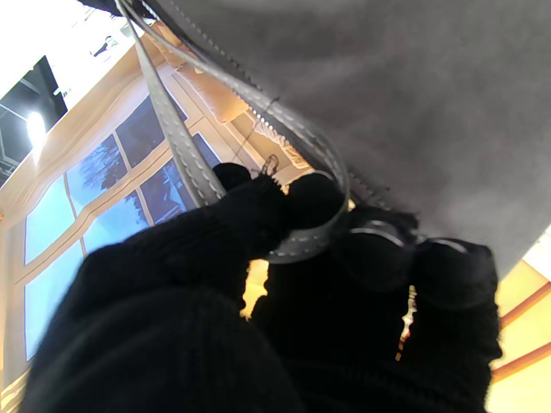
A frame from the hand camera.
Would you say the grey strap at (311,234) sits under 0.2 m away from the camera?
yes
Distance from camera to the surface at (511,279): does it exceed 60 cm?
no
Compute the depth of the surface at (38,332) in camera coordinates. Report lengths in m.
0.676 m
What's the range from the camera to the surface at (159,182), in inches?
29.3 in
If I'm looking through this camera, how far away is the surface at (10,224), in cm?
92.2 cm
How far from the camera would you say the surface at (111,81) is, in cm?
102.1 cm
